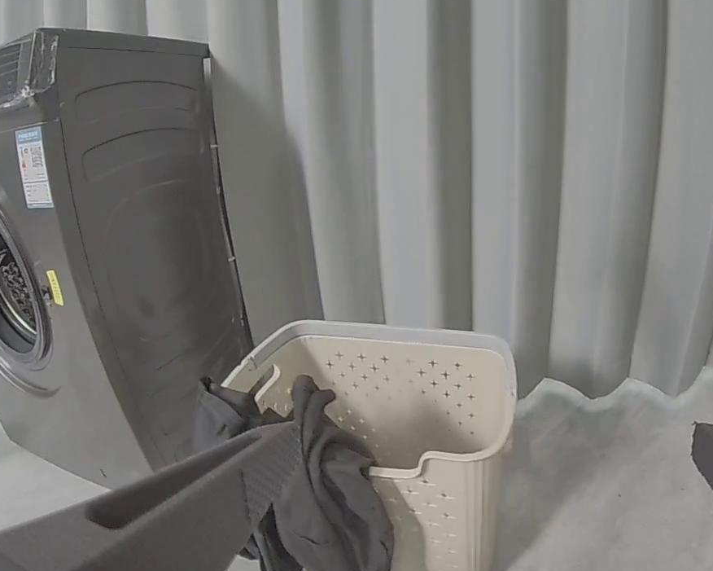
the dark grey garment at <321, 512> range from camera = 0.46 meters.
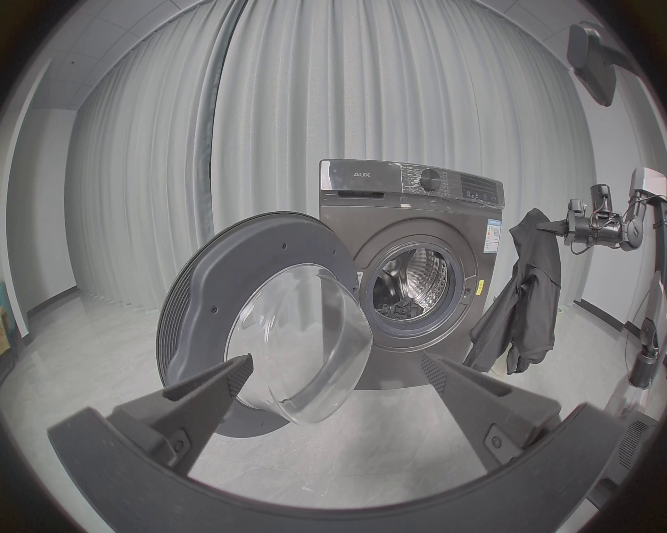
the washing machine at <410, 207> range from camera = 0.46 meters.
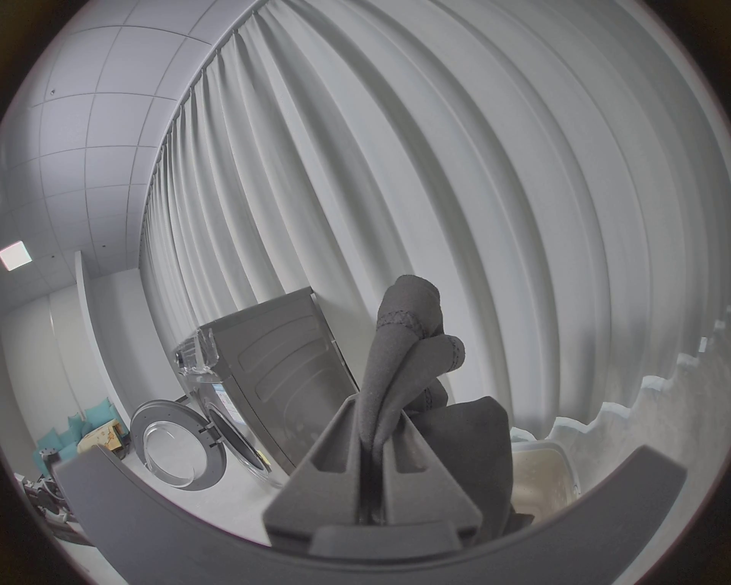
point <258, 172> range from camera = 0.75 meters.
